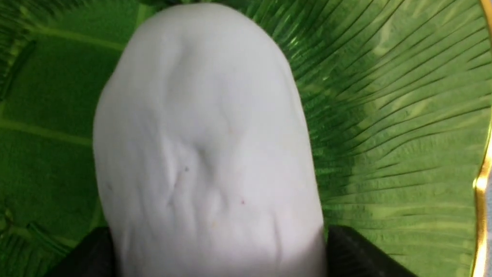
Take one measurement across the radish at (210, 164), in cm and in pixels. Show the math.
Actual size ≈ 5.4 cm
Endpoints: (98, 184), (310, 147)
Size in pixels = √((310 - 98)² + (184 - 147)²) = 215 px
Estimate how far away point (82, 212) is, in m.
0.175
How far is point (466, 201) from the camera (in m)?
0.139
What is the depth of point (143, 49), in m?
0.105
